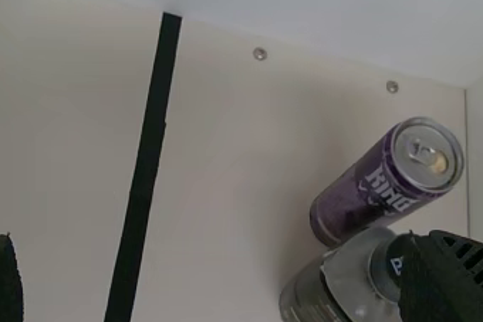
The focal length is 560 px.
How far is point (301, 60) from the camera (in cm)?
55.0
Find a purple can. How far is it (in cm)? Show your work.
Location: (415, 163)
Endpoints: (367, 152), (401, 216)
Size in pixels = √((401 - 367)² + (216 - 152)²) = 72 px
Physical size ≈ 5.1 cm
Distance = focal length × physical size / size in pixels = 560 × 5.1 / 72 = 39.7 cm
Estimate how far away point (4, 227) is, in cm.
43.2
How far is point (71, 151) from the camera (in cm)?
46.5
